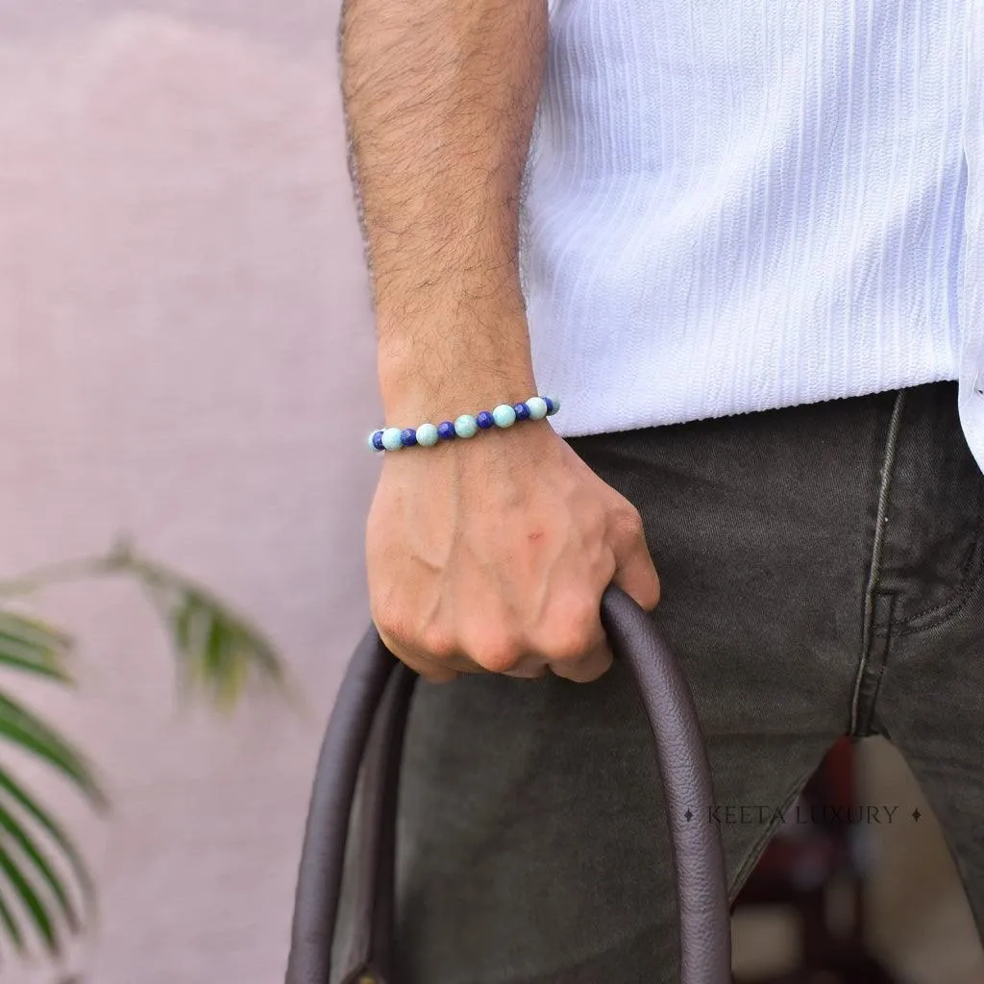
Q: Guess the length of the beaded bracelet located at (x=462, y=424). Answer in centimetres. Digits only.
A: 7.0
